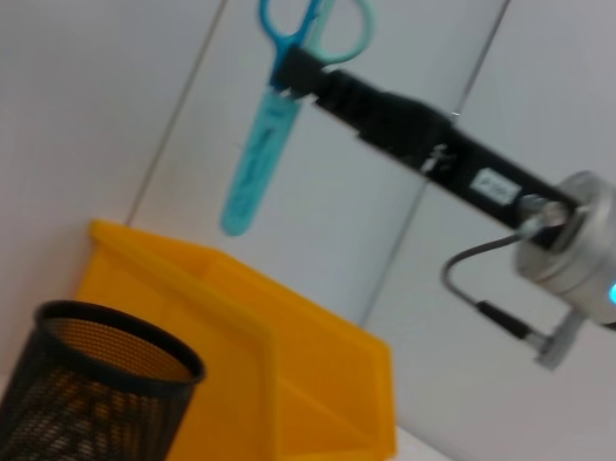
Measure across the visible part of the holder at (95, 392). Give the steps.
Actual size ≈ 7.6 cm
Edge pixels: (13, 371), (173, 436)
Apparent size = √((173 − 13)² + (436 − 371)²) = 173 px
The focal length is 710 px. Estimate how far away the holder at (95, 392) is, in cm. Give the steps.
Distance = focal length × actual size / apparent size = 710 × 7.6 / 173 = 31.2 cm
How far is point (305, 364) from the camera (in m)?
0.525
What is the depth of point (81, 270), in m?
0.514
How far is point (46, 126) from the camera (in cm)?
45.8
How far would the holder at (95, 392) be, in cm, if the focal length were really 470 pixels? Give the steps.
Distance = focal length × actual size / apparent size = 470 × 7.6 / 173 = 20.6 cm
